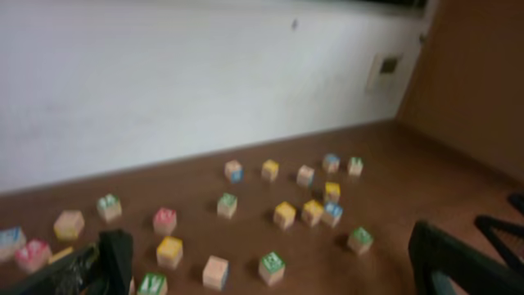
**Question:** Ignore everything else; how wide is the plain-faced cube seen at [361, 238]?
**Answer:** 44 mm.

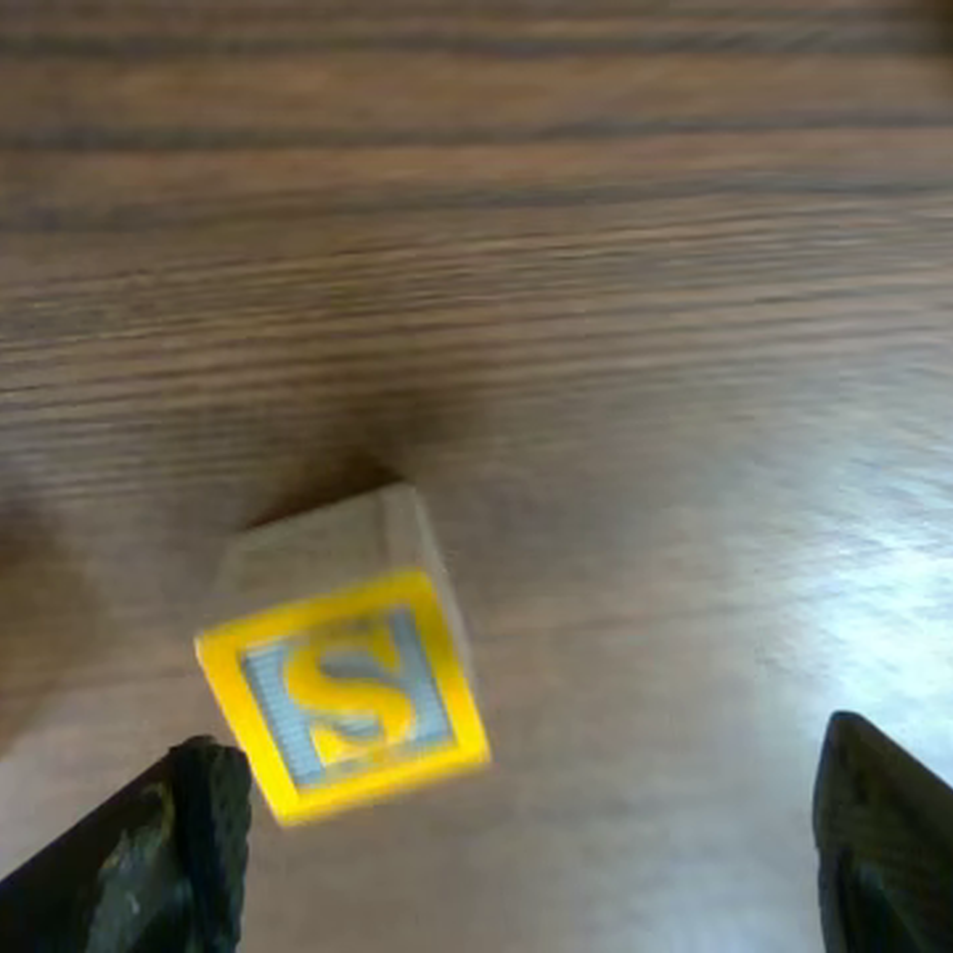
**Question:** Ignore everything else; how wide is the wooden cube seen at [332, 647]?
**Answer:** 32 mm.

